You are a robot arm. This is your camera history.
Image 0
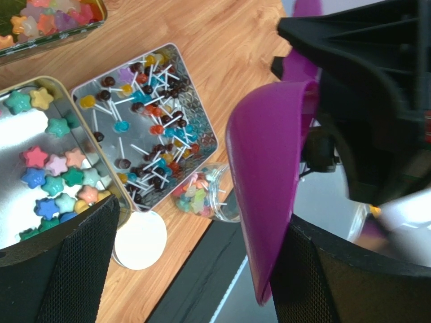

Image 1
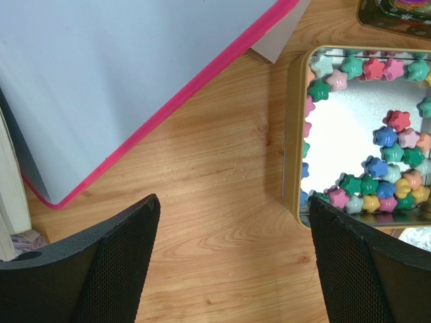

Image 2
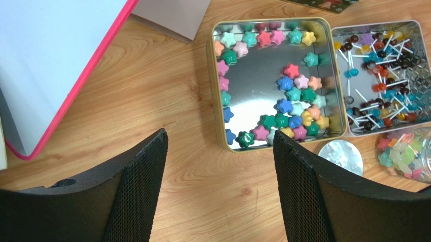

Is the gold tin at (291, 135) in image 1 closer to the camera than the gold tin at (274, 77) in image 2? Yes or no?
Yes.

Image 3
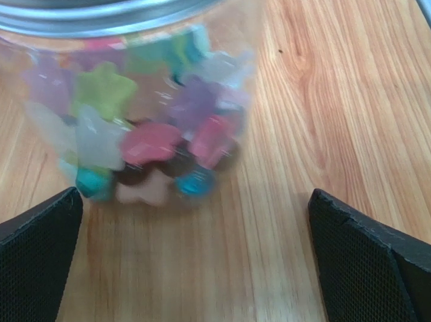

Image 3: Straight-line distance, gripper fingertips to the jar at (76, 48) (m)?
0.082 m.

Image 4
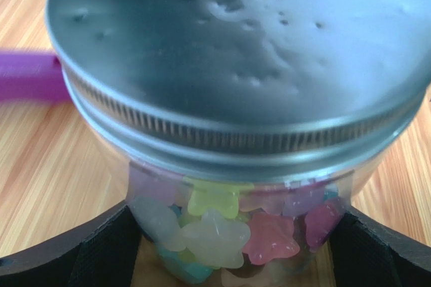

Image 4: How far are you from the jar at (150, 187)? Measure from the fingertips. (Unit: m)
0.076 m.

